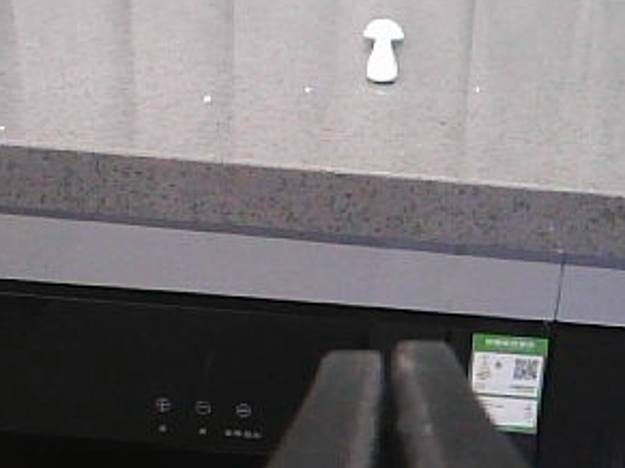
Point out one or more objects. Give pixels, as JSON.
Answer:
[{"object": "spoon", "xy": [383, 52]}]

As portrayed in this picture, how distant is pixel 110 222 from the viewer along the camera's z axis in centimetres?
61.8

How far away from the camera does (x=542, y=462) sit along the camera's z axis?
643 mm

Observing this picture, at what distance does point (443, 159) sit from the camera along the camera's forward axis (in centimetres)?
60.4

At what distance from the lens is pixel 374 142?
63.3 cm

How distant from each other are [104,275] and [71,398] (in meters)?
0.086

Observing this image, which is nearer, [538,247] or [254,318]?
[538,247]

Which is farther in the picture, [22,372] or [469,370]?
[22,372]

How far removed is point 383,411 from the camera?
108mm

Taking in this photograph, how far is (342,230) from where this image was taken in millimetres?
605

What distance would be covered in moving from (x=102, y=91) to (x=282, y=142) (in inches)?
5.66

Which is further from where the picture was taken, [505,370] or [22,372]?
[22,372]

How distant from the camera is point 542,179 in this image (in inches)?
22.63

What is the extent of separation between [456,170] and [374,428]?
491 mm

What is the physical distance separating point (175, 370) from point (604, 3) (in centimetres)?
66.4

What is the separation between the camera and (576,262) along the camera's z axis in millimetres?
592

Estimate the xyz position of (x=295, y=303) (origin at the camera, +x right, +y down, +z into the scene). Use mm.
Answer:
(-10, 41, 637)

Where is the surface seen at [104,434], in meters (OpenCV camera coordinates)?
(-0.127, 0.122, 0.681)
